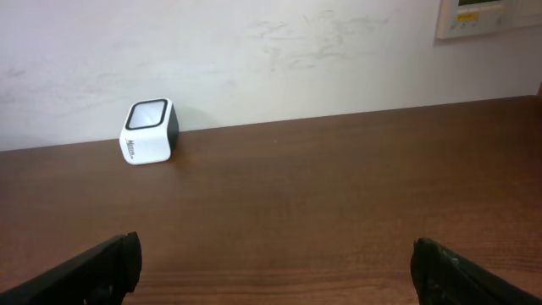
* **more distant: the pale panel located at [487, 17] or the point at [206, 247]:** the pale panel located at [487, 17]
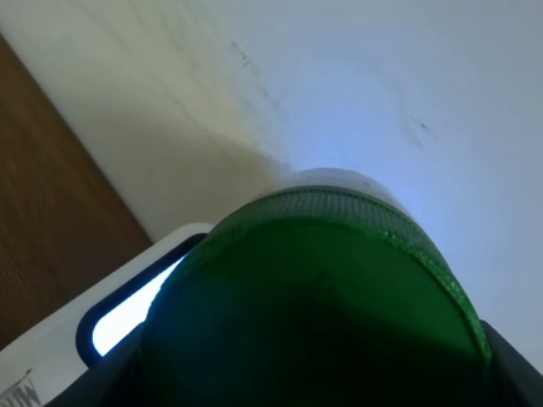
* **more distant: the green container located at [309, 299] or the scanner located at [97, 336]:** the scanner
